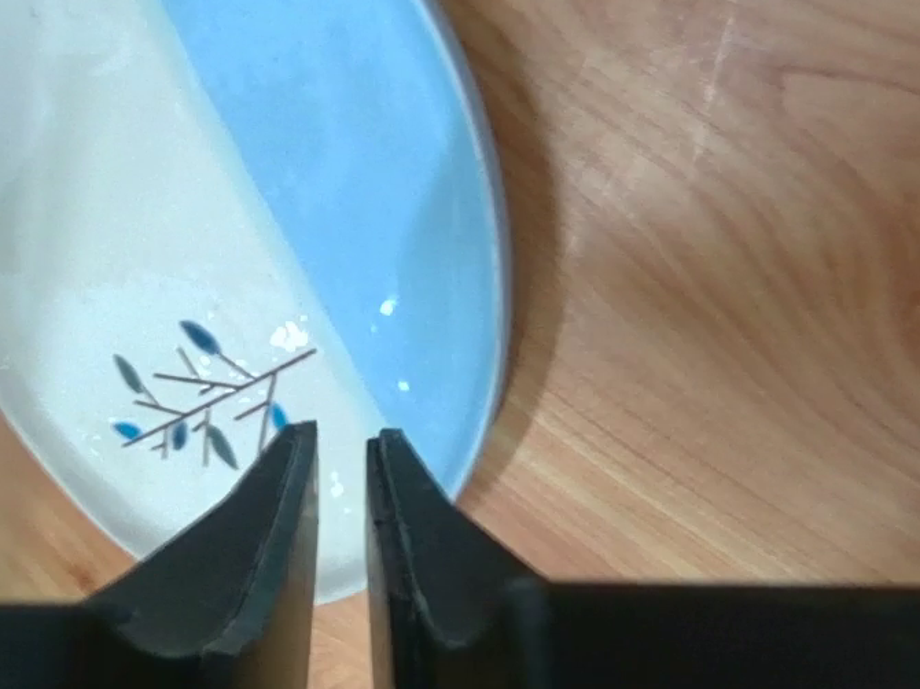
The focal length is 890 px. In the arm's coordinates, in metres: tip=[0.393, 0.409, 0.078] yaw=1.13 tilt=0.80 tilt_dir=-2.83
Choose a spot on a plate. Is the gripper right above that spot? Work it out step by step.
Plate: at (208, 166)
Going straight down, the gripper lands at: (474, 359)
Gap right in the picture ≈ -0.076 m
Gap up in the picture ≈ 0.035 m
Picture right, in the arm's axes = (cos(yaw), sin(yaw)) = (cos(1.13), sin(1.13)) = (0.427, 0.904)
Picture up, in the arm's axes = (-sin(yaw), cos(yaw)) = (-0.904, 0.427)
Move = gap right × picture right + gap up × picture up = -0.076 × (0.427, 0.904) + 0.035 × (-0.904, 0.427) = (-0.064, -0.054) m
New position = tip + move = (0.393, 0.409) + (-0.064, -0.054) = (0.329, 0.355) m
Length of the move = √((-0.064)² + (-0.054)²) = 0.084 m
Lined up (within 0.02 m)? 0.084 ≥ 0.02, so no
